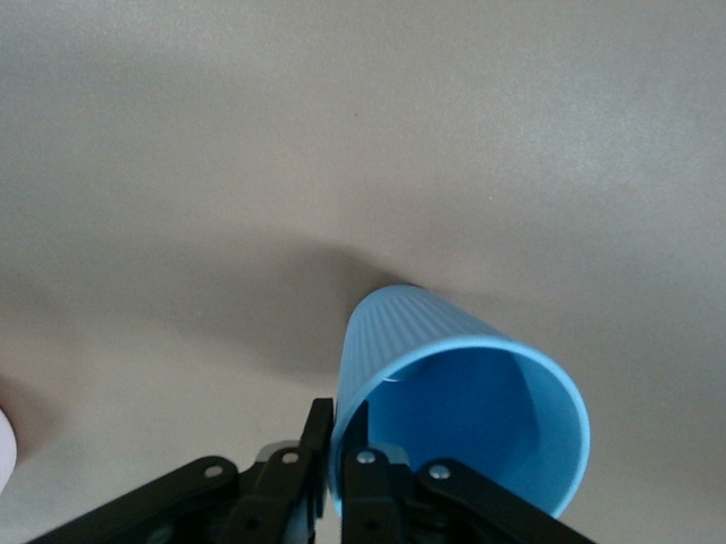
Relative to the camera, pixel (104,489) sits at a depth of 26.0 cm.
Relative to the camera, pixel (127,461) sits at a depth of 25.4 cm.
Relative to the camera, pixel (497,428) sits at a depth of 17.8 cm.
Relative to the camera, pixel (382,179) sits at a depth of 20.2 cm.
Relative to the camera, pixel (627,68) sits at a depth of 18.8 cm.
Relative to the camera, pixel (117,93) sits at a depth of 18.6 cm.
